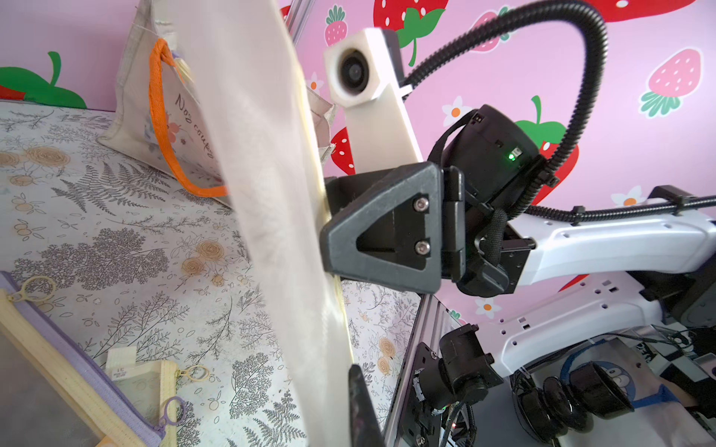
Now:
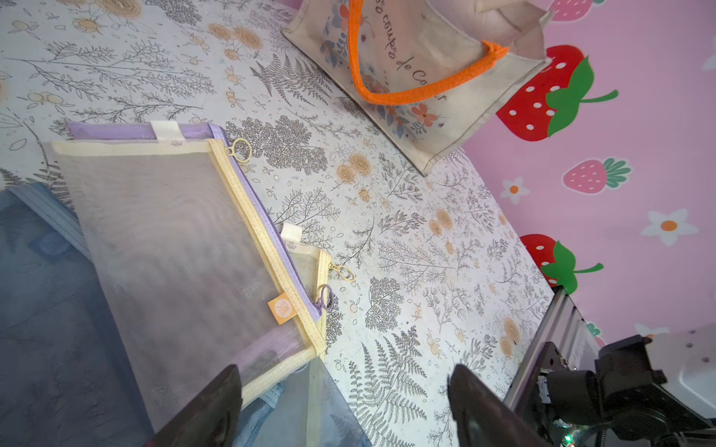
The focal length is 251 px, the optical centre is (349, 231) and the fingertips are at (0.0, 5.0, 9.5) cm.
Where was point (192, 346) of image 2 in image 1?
out of view
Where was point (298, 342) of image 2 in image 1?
out of view
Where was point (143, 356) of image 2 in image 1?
out of view
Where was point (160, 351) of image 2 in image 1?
out of view
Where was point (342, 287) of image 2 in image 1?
[197, 389]
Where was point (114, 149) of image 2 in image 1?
out of view
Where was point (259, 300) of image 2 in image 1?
out of view
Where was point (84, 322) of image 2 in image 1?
out of view
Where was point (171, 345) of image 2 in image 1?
out of view
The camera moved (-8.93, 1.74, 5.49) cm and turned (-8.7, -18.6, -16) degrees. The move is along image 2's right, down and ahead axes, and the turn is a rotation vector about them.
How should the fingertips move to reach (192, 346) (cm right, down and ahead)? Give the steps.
Match in image 1: out of view, so can't triangulate
Depth ≈ 18.6 cm
Right of the camera ≈ -11.7 cm
Down from the camera ≈ 8.0 cm
From the fingertips = (right, down, depth) − fingertips = (-11.7, 8.0, 18.6) − (0.0, 5.0, 9.5) = (-11.7, 3.0, 9.1) cm
Is that point where the fingertips would close? no
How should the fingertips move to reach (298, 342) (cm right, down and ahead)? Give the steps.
Match in image 1: out of view, so can't triangulate
Depth ≈ 22.1 cm
Right of the camera ≈ -4.5 cm
Down from the camera ≈ 9.2 cm
From the fingertips = (right, down, depth) − fingertips = (-4.5, 9.2, 22.1) − (0.0, 5.0, 9.5) = (-4.5, 4.2, 12.6) cm
Is that point where the fingertips would close? no
